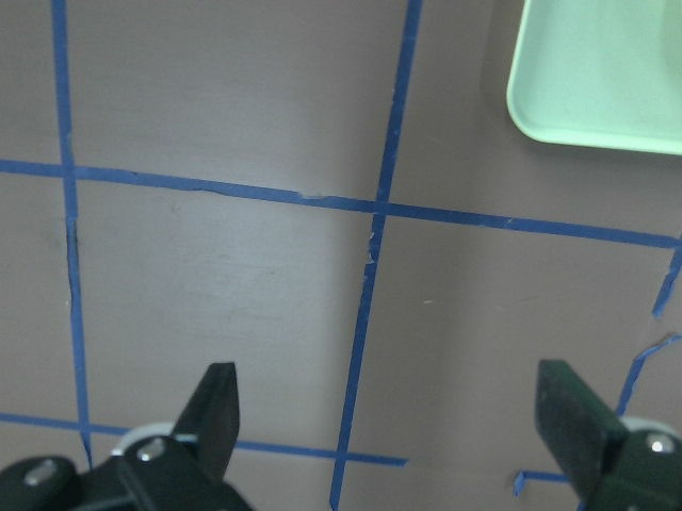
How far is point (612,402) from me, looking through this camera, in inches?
17.2 in
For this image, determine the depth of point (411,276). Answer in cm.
39.9 cm
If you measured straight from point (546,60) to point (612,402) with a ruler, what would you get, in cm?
29.7 cm
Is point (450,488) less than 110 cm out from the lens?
yes
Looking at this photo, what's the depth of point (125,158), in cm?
37.1 cm
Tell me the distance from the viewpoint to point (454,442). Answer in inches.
17.8 in
